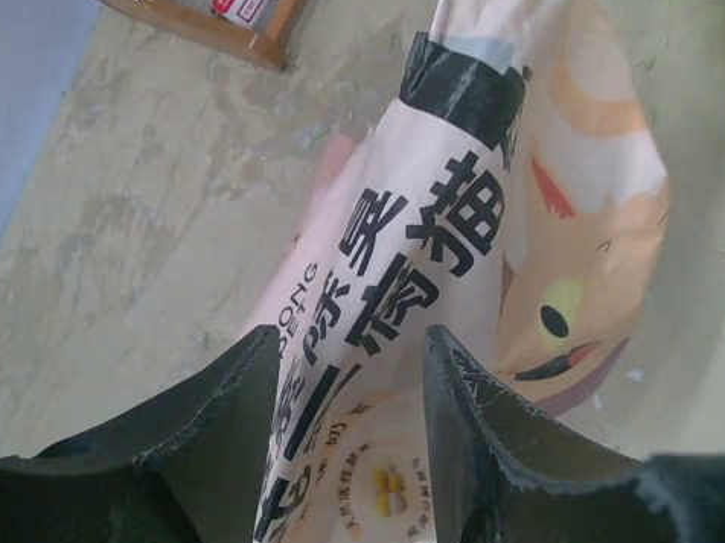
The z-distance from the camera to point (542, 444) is 8 cm.
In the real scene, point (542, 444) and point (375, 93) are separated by 31 cm, point to point.
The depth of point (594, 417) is 28 cm.
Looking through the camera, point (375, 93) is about 36 cm away.
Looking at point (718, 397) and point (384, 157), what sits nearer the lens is point (384, 157).
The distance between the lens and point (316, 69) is 38 cm.
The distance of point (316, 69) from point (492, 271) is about 26 cm.
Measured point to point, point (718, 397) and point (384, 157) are 21 cm apart.
